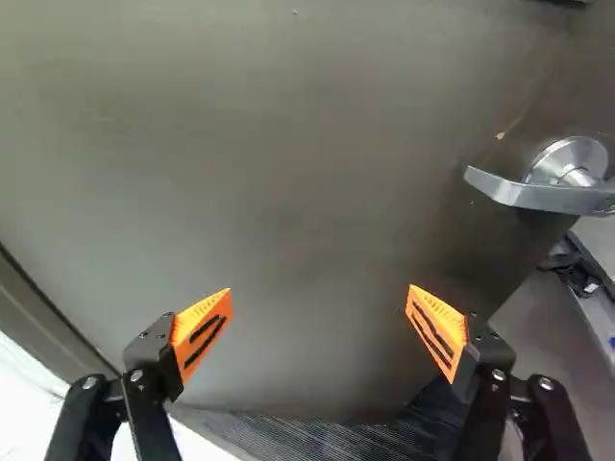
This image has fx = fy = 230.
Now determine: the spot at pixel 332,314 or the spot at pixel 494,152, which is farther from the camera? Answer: The spot at pixel 332,314, I'd say.
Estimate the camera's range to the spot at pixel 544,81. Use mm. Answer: Approximately 207 mm.
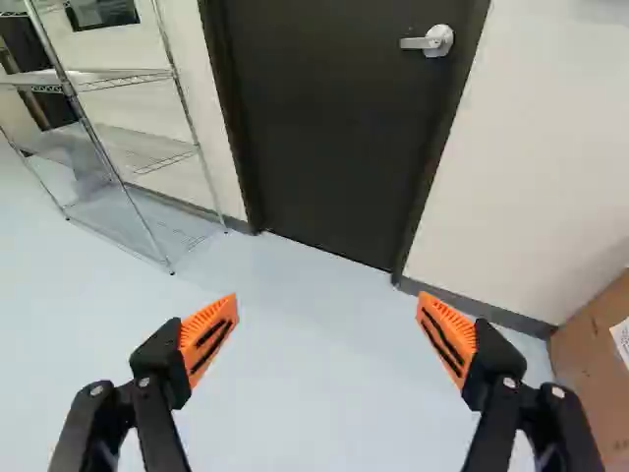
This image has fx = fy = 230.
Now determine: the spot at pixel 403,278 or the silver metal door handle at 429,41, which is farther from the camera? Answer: The spot at pixel 403,278, I'd say.
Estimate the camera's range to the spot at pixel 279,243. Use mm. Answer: Approximately 1464 mm.
